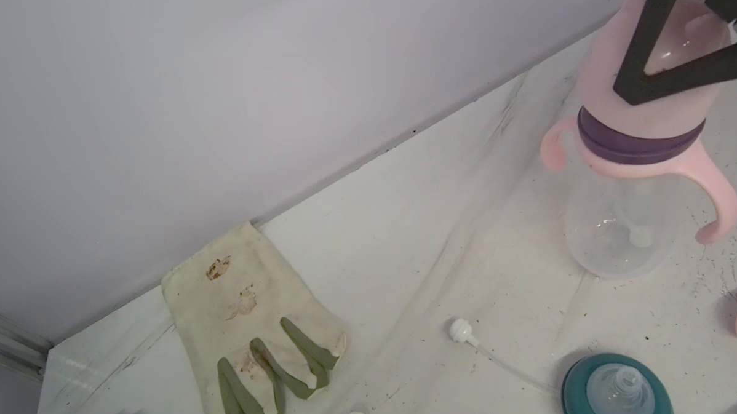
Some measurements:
| the beige glove seen at (x=262, y=339) est. width | 137 mm. |
| the bottle seen at (x=640, y=145) observed depth | 237 mm. |
